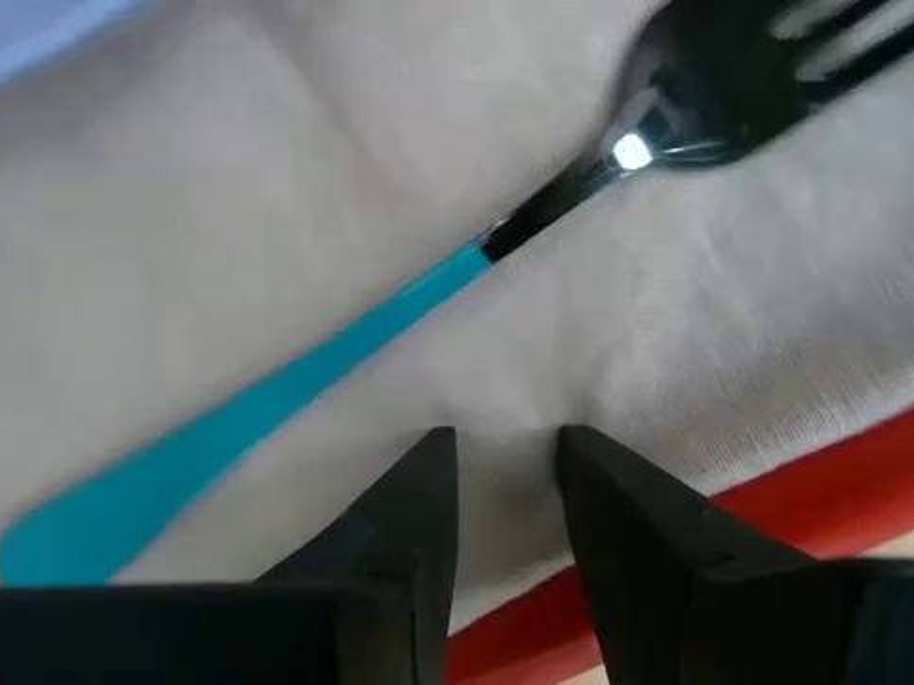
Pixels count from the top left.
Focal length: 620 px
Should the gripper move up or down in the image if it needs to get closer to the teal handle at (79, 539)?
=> down
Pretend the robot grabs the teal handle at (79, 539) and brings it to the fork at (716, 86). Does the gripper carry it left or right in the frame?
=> right
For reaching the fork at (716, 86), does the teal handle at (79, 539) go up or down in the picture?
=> up
